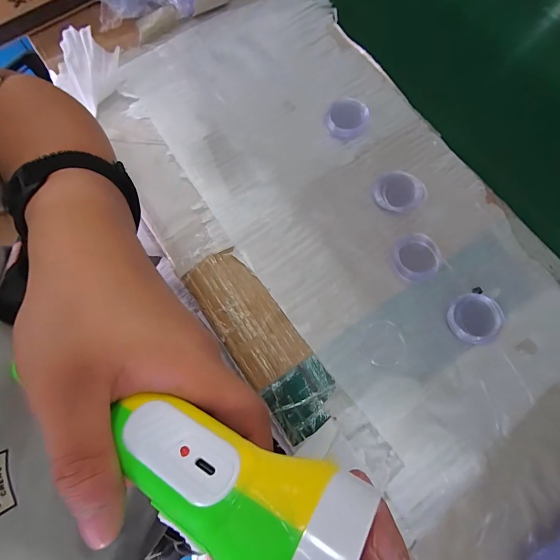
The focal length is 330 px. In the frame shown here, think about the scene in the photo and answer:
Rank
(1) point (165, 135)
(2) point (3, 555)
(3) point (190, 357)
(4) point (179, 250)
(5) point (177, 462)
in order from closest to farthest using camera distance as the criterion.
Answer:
(5) point (177, 462) → (3) point (190, 357) → (2) point (3, 555) → (4) point (179, 250) → (1) point (165, 135)

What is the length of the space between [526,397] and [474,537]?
131mm

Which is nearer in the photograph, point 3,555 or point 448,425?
point 3,555

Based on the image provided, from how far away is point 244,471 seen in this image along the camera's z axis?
0.102 meters

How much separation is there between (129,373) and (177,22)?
0.499 meters

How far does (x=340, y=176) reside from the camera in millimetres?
375

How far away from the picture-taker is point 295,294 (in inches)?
13.31

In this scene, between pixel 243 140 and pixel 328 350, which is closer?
pixel 328 350

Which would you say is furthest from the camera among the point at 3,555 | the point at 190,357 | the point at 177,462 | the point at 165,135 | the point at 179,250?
the point at 165,135

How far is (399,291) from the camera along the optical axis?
0.332m

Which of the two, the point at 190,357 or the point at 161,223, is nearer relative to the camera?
the point at 190,357

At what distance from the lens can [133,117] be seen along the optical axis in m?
0.399

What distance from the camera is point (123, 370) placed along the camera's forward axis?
12.0 cm

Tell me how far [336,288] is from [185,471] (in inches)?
10.08

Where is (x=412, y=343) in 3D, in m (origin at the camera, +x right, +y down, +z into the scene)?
(0.130, 0.063, 0.319)

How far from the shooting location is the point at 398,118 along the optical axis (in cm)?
38.8

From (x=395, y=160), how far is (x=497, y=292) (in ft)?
0.587

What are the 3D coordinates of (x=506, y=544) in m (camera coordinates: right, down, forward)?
(0.192, 0.224, 0.269)

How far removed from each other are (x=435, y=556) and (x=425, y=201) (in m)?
0.331

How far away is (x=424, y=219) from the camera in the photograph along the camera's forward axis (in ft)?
1.158

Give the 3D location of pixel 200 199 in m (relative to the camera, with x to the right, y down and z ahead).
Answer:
(-0.090, -0.090, 0.371)

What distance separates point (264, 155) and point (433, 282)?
0.234m

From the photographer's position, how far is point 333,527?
8.5cm
